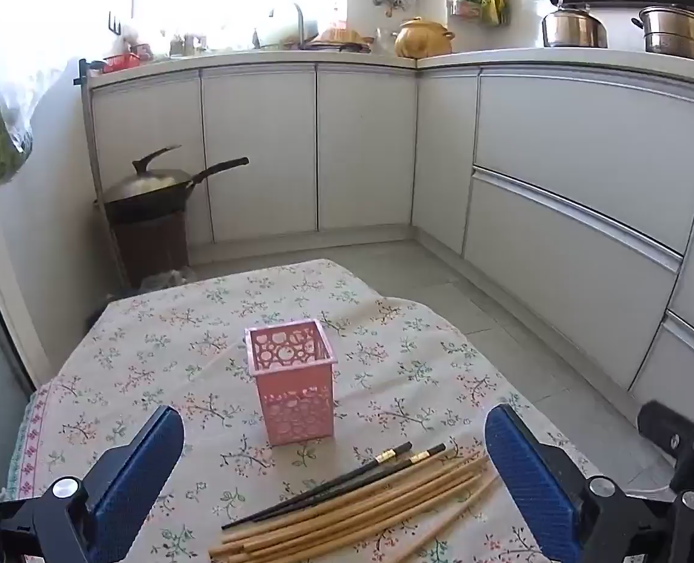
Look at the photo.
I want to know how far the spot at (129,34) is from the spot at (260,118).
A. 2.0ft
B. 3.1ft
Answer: B.
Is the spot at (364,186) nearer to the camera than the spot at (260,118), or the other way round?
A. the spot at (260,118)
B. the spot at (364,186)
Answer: A.
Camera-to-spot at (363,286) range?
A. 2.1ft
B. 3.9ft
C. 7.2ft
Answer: A.
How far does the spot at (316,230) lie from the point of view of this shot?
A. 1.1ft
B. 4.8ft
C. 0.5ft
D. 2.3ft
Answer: B.
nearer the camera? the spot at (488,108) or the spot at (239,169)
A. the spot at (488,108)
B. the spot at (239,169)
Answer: A.
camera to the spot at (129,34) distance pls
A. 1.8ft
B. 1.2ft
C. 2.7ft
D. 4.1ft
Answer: D.
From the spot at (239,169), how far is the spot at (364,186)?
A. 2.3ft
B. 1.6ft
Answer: B.
